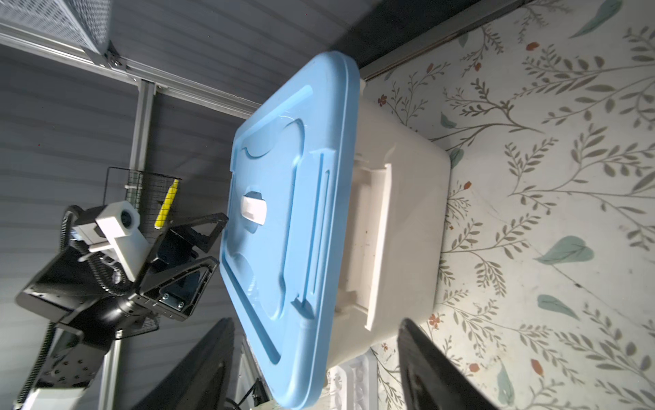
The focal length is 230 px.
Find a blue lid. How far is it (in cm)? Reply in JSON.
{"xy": [294, 142], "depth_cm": 18.9}
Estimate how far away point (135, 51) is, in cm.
53.3
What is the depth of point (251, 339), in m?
0.222
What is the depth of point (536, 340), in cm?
18.2
